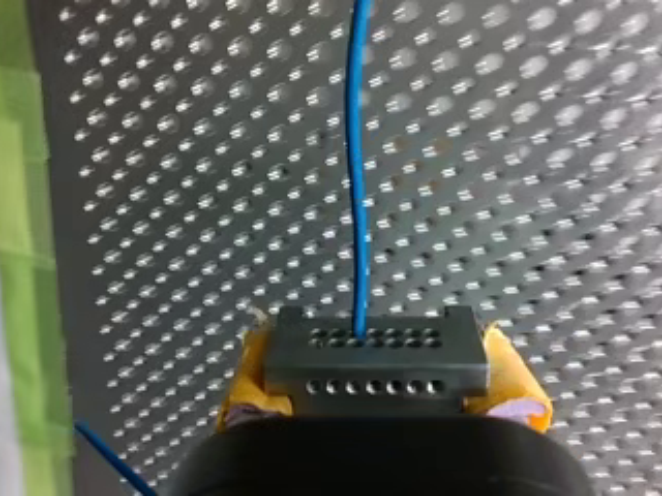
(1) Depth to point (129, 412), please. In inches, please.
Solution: 16.5 in
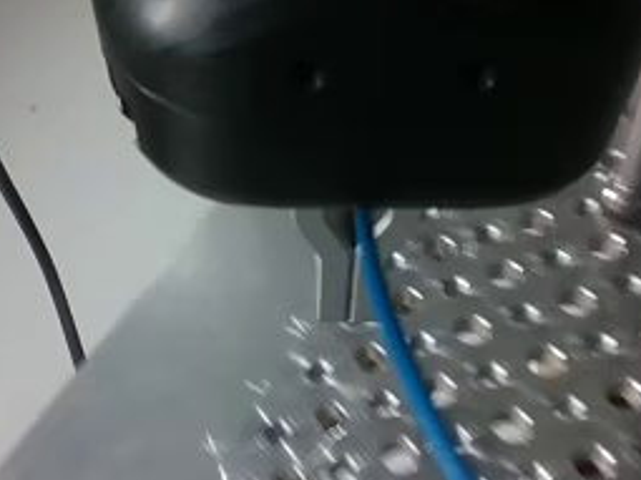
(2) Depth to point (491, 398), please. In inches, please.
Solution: 7.6 in
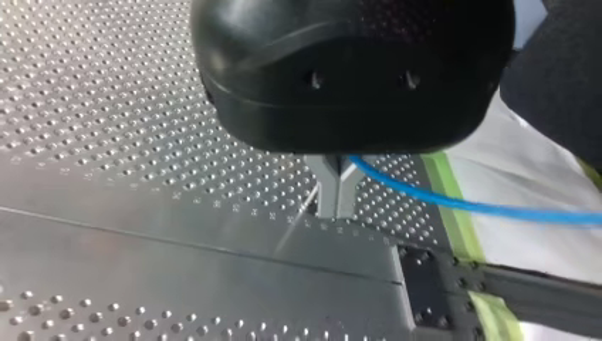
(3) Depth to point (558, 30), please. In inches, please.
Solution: 35.4 in
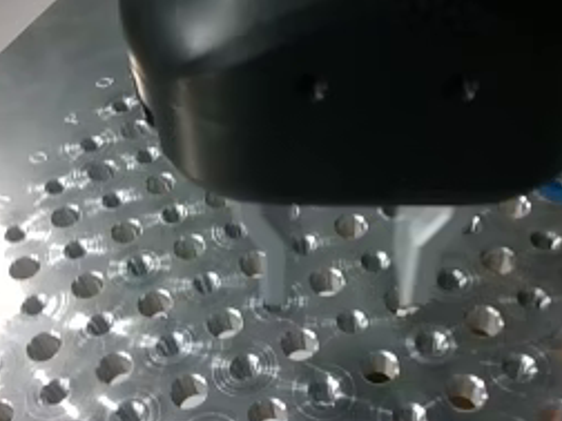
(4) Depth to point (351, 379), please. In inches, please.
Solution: 6.1 in
